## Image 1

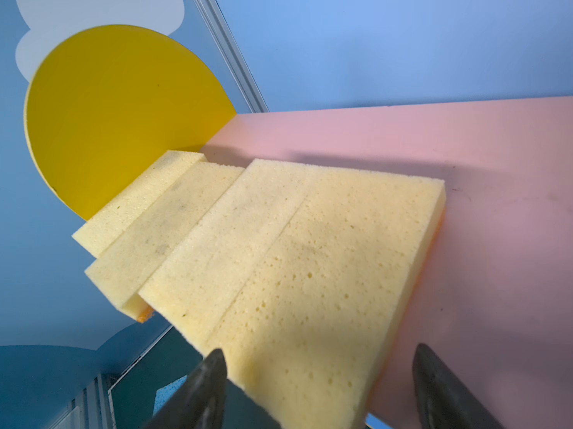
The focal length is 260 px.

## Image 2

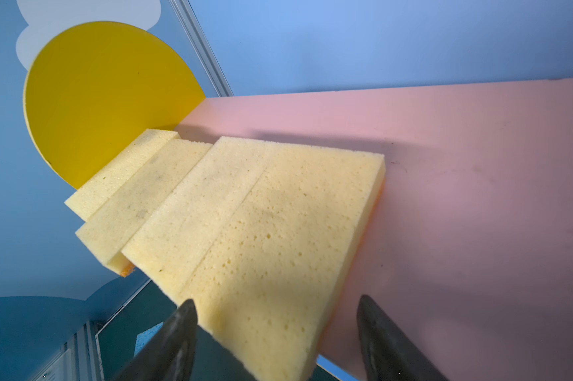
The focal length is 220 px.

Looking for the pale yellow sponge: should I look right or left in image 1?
Left
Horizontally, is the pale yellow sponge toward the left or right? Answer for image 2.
Left
